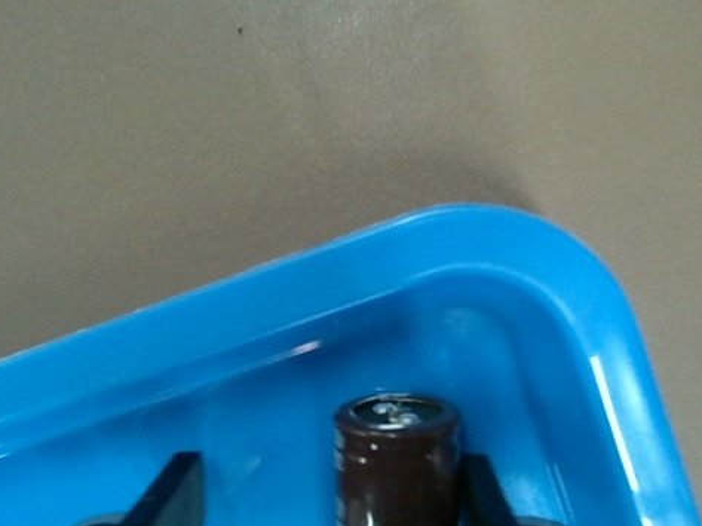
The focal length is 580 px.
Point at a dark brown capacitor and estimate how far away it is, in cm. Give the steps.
Position in the image: (397, 439)
Edges: (339, 511), (456, 511)
Size in the image = 456 - 339 = 117 px
Actual size: about 2.6 cm
Depth = focal length * actual size / size in the image = 580 * 2.6 / 117 = 12.9 cm
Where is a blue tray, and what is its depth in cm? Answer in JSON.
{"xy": [472, 305], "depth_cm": 14.3}
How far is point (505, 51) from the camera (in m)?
0.143
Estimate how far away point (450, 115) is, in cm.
14.6
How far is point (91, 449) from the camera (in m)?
0.158
